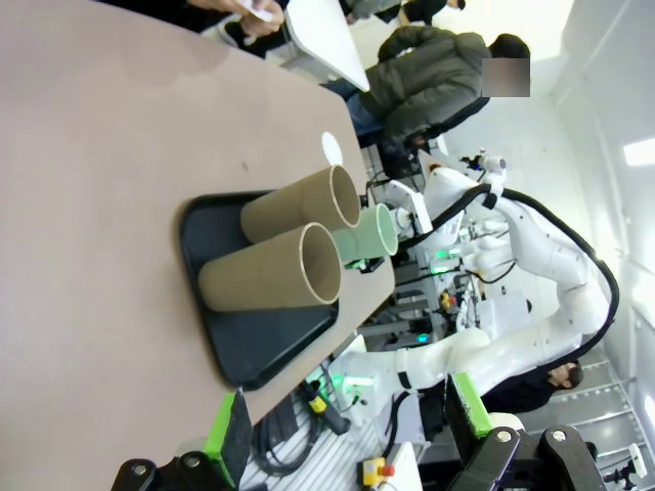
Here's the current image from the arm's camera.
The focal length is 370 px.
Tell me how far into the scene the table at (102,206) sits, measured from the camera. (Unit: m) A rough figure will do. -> 0.33 m
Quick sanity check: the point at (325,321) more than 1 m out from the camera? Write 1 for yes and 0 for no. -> 0
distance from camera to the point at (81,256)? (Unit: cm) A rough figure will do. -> 30 cm
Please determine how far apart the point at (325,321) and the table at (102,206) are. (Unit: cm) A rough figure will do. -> 41 cm
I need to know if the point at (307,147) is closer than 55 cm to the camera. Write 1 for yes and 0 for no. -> 0
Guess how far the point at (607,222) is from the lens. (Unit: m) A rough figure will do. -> 3.32 m
